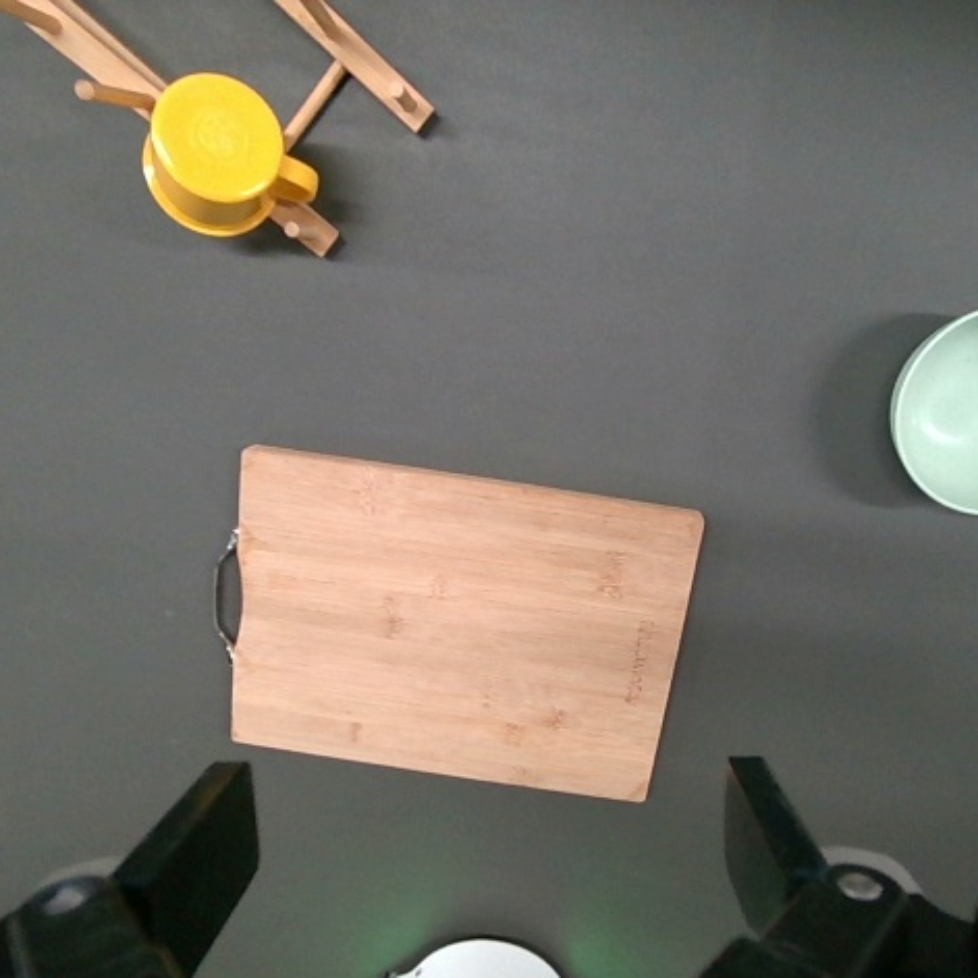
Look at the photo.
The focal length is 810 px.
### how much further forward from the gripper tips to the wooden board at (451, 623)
Roughly 16.8 inches.

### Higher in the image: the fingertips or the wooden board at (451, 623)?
In the image, the wooden board at (451, 623) appears higher than the fingertips.

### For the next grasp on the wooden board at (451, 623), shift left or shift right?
Left, I think.

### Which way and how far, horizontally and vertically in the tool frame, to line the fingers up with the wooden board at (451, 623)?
Move 2.3 inches to the left and 2.4 inches down.

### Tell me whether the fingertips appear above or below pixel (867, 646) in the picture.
The fingertips appear below pixel (867, 646) in the picture.

